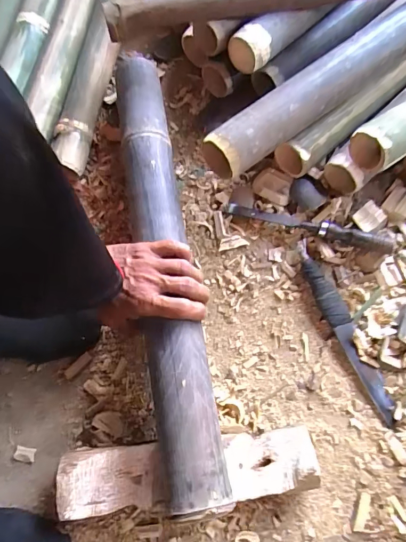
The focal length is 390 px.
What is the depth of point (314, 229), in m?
0.565
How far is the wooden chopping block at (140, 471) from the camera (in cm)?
47.4
